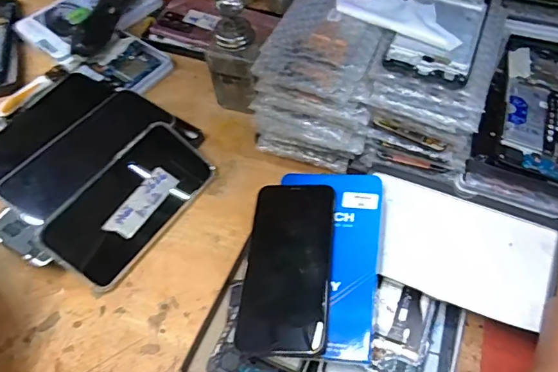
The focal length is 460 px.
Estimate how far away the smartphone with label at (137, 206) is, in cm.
42.6
